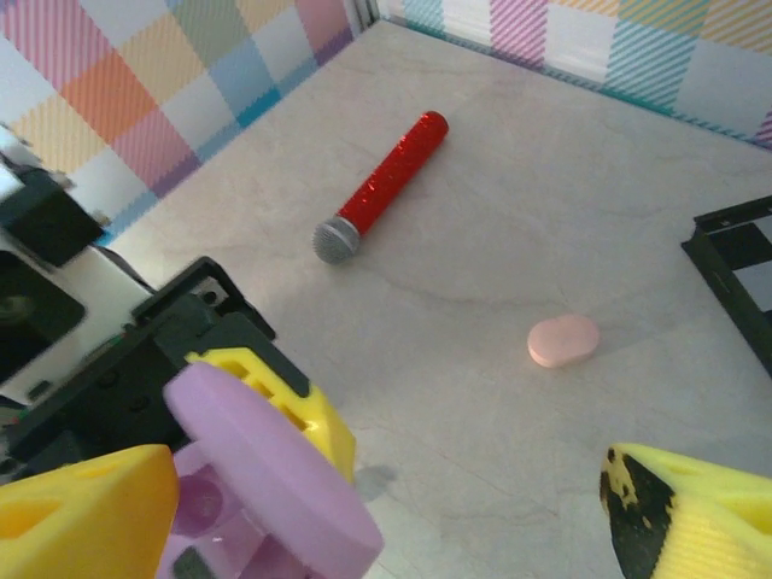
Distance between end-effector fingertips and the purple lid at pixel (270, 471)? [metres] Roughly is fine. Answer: About 0.02 metres.
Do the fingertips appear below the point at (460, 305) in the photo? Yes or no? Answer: Yes.
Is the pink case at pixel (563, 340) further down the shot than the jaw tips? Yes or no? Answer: No.
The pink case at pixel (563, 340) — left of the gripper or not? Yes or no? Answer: No.
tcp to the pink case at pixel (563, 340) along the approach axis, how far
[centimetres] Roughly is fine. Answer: About 28 centimetres.
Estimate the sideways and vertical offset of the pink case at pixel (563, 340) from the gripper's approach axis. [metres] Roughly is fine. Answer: 0.16 metres to the right / 0.15 metres down.
